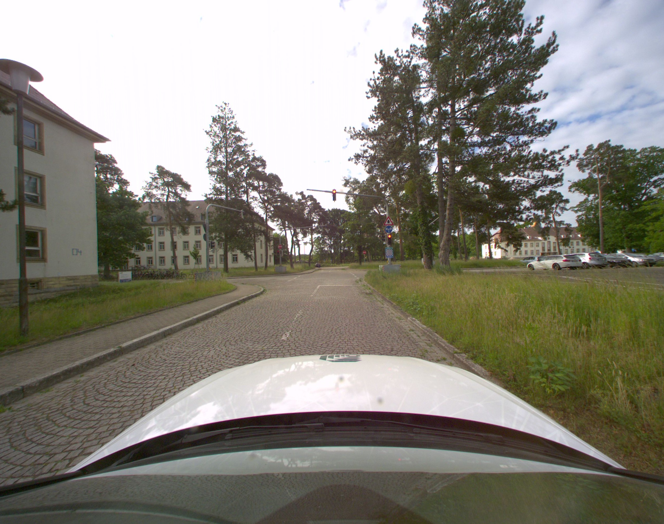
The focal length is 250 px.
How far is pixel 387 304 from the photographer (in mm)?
9143

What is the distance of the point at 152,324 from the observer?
6448mm

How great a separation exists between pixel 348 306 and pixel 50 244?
70.0 ft

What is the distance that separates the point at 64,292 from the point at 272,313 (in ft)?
64.9

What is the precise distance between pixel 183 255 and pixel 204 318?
61.4 m

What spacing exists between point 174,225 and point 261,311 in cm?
5365

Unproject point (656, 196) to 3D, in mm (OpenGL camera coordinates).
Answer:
(26296, 5221, -20429)

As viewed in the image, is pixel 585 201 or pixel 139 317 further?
pixel 585 201

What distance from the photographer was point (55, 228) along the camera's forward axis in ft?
55.6

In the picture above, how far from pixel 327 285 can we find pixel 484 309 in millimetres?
11678

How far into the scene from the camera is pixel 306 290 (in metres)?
13.6

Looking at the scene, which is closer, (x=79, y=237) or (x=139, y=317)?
(x=139, y=317)

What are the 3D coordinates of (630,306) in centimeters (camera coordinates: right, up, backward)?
(500, -77, -422)

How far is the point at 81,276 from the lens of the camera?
1860 centimetres

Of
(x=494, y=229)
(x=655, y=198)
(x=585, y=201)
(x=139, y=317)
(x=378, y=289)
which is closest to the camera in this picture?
(x=139, y=317)

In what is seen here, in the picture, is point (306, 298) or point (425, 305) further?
point (306, 298)

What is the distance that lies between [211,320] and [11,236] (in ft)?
56.6

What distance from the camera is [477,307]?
5332mm

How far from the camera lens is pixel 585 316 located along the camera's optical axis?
4.55 metres

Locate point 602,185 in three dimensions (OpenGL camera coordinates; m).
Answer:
(51.99, 14.51, -48.58)

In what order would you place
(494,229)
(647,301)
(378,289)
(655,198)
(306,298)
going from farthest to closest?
(494,229) > (655,198) > (378,289) > (306,298) > (647,301)

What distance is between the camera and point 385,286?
454 inches

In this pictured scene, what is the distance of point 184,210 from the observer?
4923cm
